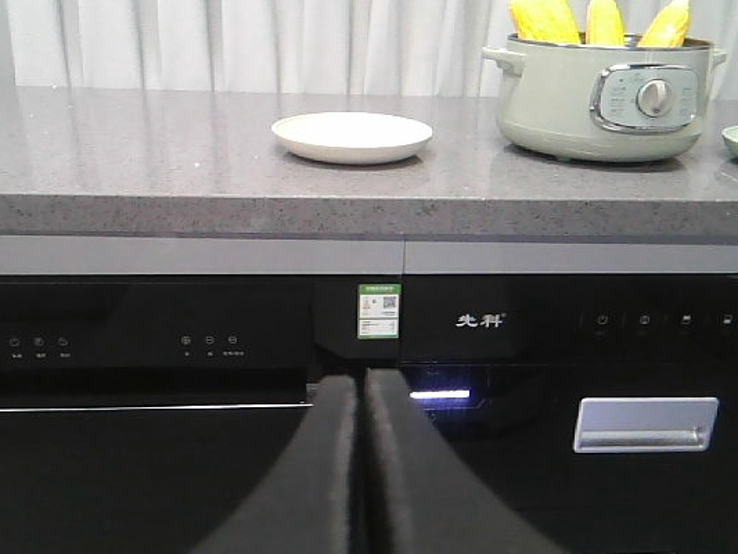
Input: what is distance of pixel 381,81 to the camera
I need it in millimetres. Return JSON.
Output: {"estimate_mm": 1248}
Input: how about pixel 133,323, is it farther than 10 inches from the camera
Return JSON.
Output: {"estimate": true}
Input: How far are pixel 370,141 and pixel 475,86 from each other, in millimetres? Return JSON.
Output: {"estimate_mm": 484}
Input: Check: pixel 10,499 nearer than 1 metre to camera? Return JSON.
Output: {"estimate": true}
